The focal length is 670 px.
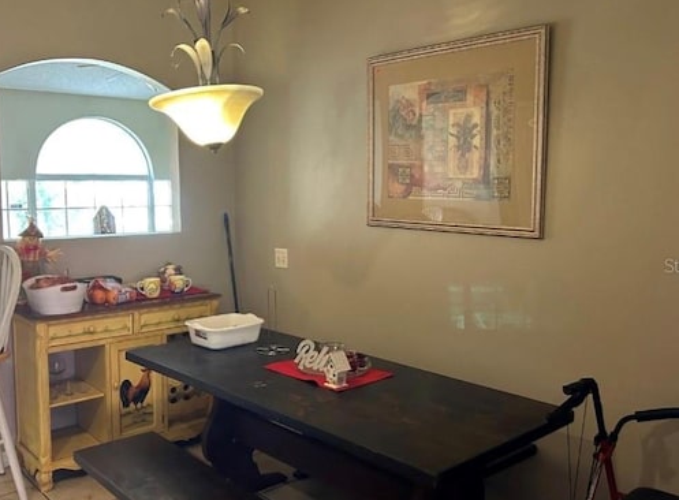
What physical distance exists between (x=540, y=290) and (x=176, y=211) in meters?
2.26

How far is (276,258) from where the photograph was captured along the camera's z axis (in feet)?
12.9

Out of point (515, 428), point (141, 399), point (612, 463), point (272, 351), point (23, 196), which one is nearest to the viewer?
point (515, 428)

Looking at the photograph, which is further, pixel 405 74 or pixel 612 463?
pixel 405 74

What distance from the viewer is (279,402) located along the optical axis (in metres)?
2.28

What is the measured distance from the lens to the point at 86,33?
3497mm

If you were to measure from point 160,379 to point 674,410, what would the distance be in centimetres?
247

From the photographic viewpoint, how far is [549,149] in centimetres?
259

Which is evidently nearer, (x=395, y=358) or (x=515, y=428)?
(x=515, y=428)

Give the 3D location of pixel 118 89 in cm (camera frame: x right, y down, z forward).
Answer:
(-214, -155, 639)

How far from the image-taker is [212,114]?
2.32m

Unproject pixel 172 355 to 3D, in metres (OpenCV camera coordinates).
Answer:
(-0.72, 0.46, 2.85)

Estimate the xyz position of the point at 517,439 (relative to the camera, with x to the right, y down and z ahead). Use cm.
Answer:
(53, 56, 199)

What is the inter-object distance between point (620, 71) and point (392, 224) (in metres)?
1.19

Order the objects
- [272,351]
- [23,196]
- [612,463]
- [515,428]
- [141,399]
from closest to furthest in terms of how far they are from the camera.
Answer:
[515,428] → [612,463] → [272,351] → [141,399] → [23,196]

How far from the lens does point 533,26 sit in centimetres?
259

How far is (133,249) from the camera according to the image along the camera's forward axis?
3.80m

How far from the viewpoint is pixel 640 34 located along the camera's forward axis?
2.33m

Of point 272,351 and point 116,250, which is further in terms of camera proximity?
point 116,250

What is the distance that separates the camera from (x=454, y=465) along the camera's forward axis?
180cm

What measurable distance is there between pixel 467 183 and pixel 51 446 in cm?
238

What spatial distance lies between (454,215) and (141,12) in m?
2.12

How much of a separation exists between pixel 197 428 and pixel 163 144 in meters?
4.33
